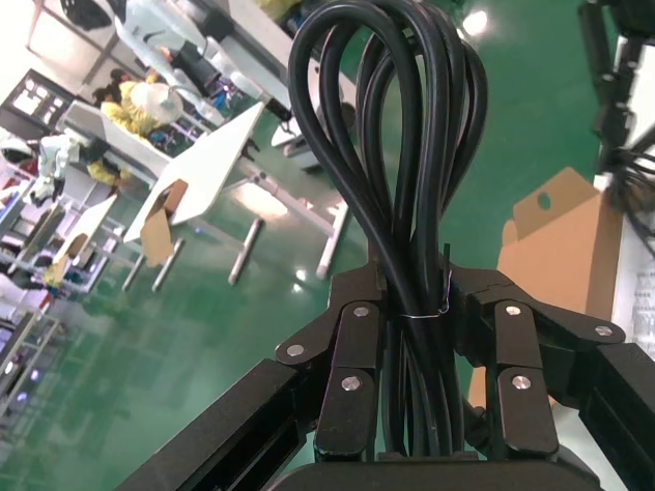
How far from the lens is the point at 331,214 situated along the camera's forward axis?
238.5 centimetres

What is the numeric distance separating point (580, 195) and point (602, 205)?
1.61 inches

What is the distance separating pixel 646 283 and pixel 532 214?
0.17 meters

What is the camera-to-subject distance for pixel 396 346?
137 millimetres

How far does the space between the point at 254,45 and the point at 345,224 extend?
1014 mm

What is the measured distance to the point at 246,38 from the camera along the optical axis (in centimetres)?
229.4

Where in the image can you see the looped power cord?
[398, 151]

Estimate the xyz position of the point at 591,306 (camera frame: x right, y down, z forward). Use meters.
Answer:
(0.266, 0.061, 0.430)

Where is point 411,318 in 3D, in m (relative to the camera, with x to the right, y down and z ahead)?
(0.025, 0.021, 0.130)

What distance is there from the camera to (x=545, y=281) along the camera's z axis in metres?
0.50

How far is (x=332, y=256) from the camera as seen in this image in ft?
7.28

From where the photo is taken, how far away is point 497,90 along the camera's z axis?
1860 mm

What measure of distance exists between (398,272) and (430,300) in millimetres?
13

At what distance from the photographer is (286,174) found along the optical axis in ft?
9.66

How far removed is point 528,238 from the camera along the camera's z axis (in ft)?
1.83
